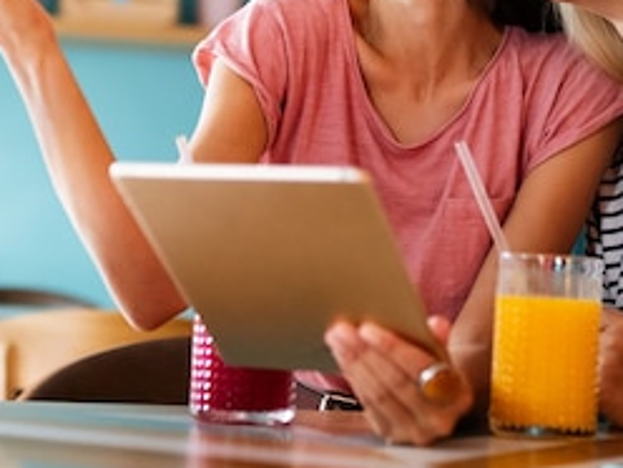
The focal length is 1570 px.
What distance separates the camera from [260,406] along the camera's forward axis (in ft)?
4.23

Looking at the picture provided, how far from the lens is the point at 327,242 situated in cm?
103

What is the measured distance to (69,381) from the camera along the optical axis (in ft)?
5.58

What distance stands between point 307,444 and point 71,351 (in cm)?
186

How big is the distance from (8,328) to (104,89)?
98.5 inches

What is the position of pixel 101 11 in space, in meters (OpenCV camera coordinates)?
(-0.68, -0.72, 5.06)

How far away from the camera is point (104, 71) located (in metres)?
5.39

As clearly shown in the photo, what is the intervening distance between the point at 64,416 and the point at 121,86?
4277mm

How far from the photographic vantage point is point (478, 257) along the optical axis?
1714 mm

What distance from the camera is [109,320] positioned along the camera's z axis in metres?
2.86

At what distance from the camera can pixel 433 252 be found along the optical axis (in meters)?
1.70

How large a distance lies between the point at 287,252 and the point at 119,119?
4410 mm

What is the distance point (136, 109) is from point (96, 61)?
22cm

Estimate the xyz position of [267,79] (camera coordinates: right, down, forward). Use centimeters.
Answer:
(-5, -17, 173)

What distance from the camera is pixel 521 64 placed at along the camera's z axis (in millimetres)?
1783

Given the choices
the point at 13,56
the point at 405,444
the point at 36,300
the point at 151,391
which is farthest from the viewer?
the point at 36,300

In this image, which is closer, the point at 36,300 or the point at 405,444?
the point at 405,444

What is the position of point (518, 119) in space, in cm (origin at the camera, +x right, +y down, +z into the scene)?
(23, -12, 172)

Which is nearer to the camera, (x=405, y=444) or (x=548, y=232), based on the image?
(x=405, y=444)

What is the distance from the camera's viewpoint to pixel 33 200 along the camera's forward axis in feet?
17.4

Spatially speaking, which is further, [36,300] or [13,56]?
[36,300]

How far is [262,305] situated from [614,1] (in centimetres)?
74

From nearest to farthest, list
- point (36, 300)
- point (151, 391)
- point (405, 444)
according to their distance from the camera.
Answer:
1. point (405, 444)
2. point (151, 391)
3. point (36, 300)
